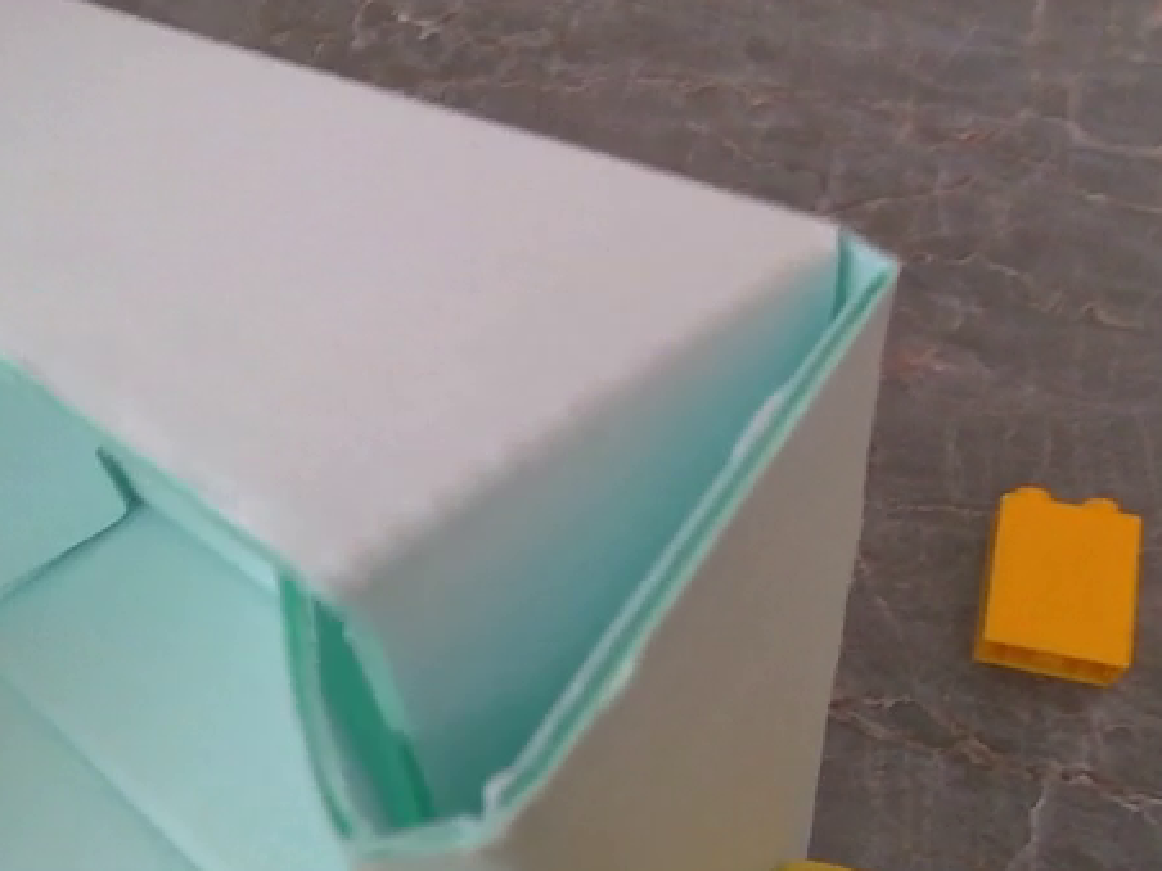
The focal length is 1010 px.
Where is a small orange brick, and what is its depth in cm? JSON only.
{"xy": [1060, 584], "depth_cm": 23.1}
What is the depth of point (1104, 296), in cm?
27.8
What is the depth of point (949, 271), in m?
0.289
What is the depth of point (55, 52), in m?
0.081
